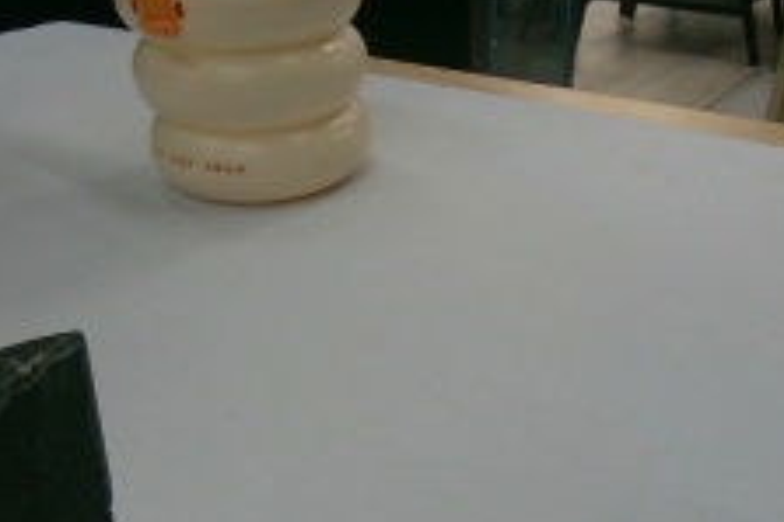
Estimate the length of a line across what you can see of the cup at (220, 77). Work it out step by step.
Actual size ≈ 9.6 cm
Endpoints: (134, 77), (362, 77)
Size in the image = 362 - 134 = 228 px
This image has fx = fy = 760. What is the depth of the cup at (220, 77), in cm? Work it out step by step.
Distance = focal length × actual size / size in the image = 760 × 9.6 / 228 = 32.0 cm
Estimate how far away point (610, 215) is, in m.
0.329
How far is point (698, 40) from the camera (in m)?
3.453
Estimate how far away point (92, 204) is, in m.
0.348
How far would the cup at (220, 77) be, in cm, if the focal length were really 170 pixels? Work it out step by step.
Distance = focal length × actual size / size in the image = 170 × 9.6 / 228 = 7.2 cm
